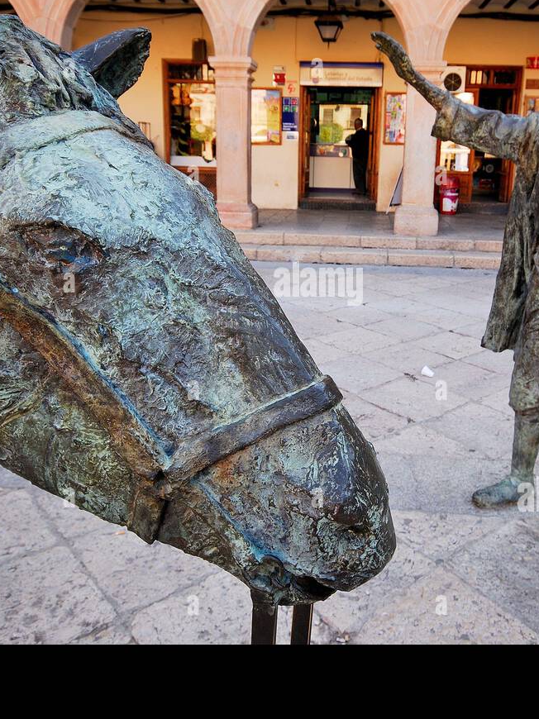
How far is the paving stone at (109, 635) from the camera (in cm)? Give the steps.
Endpoints: (74, 642), (136, 642)
Real span ≈ 23.3 cm
Apparent span = 136 - 74 = 62 px
Focal length ≈ 650 px
Depth = focal length × real span / apparent span = 650 × 23.3 / 62 = 244.3 cm
